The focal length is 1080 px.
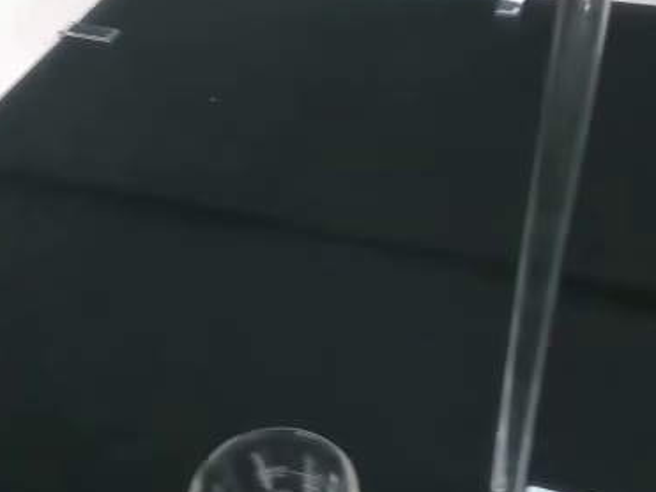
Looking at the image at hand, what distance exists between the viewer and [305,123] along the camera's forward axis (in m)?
0.784

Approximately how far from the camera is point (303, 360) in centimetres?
61.1

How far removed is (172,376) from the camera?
1.992 ft

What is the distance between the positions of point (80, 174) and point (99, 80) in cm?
12.1

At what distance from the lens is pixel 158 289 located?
0.660m

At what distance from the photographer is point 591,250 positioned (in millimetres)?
665

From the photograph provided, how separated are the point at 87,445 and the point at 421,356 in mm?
187

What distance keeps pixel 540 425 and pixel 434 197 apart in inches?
7.70

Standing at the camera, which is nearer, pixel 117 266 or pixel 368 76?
pixel 117 266

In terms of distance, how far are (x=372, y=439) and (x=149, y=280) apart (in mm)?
185

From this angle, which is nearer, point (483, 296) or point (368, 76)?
point (483, 296)

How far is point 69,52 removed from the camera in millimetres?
878

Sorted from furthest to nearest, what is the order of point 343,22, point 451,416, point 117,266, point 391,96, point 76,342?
point 343,22, point 391,96, point 117,266, point 76,342, point 451,416

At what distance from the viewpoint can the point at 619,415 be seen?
0.569 m

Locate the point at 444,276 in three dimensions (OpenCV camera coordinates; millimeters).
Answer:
(71, 19, 654)

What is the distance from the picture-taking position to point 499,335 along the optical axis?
24.24 inches

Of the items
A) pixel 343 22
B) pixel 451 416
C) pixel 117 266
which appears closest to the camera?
pixel 451 416

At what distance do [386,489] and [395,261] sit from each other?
167mm

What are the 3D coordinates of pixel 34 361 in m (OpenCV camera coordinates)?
(-0.167, 0.066, 0.621)

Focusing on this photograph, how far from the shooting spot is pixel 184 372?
0.609 m

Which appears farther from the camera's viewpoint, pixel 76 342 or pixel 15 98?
pixel 15 98

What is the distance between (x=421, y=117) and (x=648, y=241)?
19.4cm

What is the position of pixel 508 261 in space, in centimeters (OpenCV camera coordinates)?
(11.0, 0.9, 66.0)
